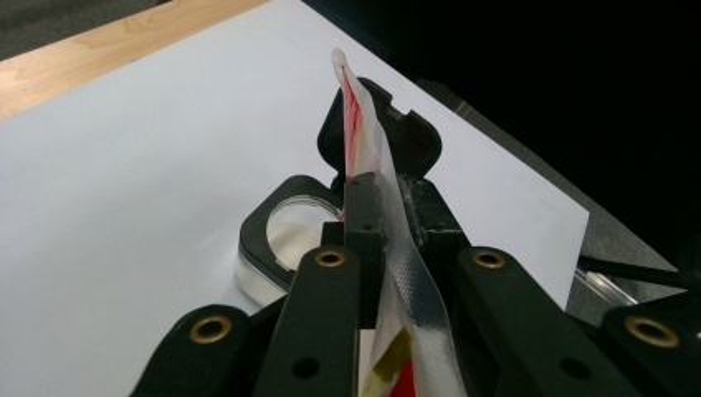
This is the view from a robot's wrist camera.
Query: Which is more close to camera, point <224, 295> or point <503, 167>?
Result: point <224, 295>
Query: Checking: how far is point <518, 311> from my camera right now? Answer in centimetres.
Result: 6.2
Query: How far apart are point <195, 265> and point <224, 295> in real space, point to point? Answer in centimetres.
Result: 3.3
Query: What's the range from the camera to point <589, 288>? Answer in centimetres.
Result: 133.9
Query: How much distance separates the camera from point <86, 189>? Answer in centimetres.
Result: 28.3
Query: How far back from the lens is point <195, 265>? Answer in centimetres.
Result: 28.0
